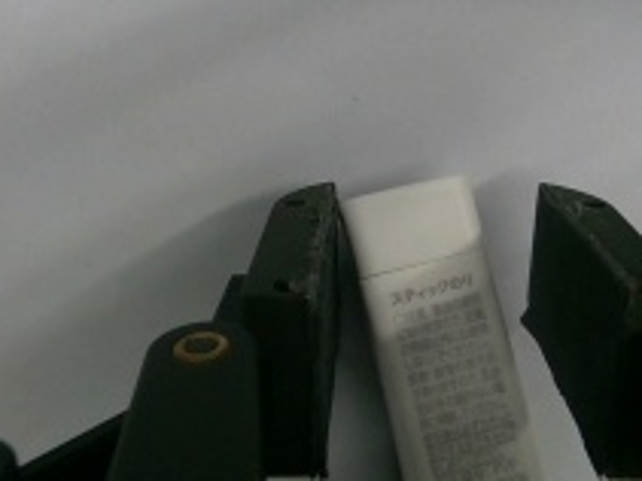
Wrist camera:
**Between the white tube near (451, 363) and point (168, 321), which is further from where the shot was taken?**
point (168, 321)

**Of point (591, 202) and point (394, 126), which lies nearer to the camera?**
point (591, 202)

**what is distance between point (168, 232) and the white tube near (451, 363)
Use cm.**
5.3

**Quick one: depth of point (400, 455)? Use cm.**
9.7

